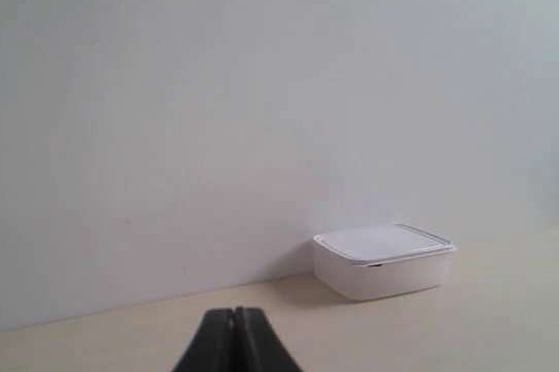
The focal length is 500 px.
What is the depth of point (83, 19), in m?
0.595
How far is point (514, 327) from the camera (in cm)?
62.3
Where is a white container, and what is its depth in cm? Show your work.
Location: (368, 263)
Edges: (314, 269), (449, 255)
Apparent size = √((449 - 314)² + (269 - 255)²) = 136 px
Actual size ≈ 19.4 cm
Distance from the camera = focal length · actual size / apparent size = 500 · 19.4 / 136 = 71.3 cm
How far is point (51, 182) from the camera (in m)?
0.630
